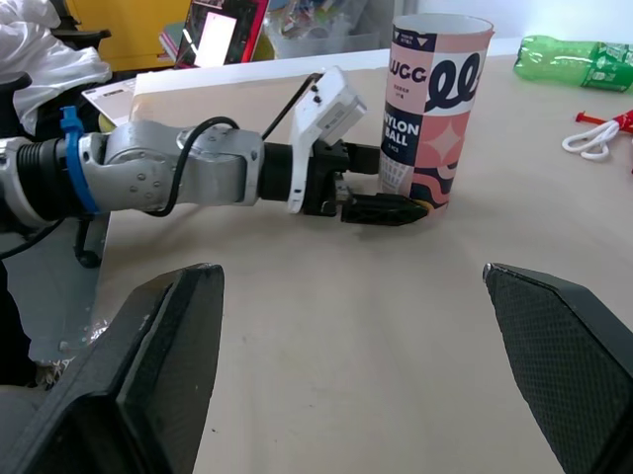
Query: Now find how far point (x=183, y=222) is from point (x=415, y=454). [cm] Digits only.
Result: 24.7
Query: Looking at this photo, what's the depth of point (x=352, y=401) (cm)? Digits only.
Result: 20.6
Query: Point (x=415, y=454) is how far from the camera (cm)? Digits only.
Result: 18.3
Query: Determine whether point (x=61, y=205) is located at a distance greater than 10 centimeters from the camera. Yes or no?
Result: yes
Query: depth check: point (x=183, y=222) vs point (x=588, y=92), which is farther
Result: point (x=588, y=92)
